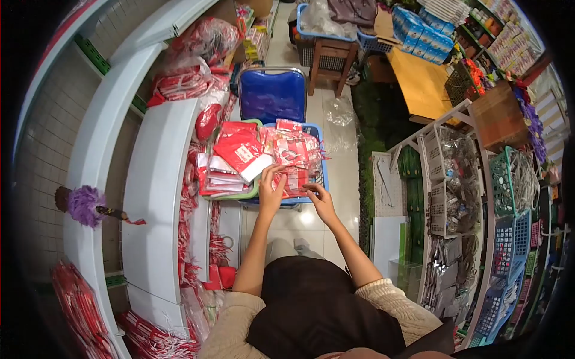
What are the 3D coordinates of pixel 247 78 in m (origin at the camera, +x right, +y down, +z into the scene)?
(-0.218, -0.472, 0.735)

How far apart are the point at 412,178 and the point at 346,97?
0.973 m

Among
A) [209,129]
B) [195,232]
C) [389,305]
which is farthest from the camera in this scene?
[195,232]

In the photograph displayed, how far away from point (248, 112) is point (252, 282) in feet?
2.750

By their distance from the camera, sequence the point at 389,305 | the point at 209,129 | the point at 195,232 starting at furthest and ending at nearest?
1. the point at 195,232
2. the point at 209,129
3. the point at 389,305

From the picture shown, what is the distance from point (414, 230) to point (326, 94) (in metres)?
1.458

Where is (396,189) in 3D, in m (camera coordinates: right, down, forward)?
(0.850, 0.076, 1.375)

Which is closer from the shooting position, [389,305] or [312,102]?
[389,305]

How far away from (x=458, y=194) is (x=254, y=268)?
3.760 feet

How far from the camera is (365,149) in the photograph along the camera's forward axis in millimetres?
1487

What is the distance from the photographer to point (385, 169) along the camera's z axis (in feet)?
4.638

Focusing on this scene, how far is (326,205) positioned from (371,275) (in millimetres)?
229

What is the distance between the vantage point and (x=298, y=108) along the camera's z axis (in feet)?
2.905

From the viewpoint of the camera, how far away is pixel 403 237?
1235mm

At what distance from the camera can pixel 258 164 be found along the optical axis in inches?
30.92

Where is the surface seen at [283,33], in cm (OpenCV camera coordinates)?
(-14.0, -184.6, 175.8)

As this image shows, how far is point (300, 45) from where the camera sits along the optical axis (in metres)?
1.119

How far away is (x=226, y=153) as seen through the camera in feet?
2.522

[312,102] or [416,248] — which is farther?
[312,102]

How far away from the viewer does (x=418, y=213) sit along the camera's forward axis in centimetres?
122.0

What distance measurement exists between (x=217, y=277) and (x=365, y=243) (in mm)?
1094

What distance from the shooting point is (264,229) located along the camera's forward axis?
44.0 cm
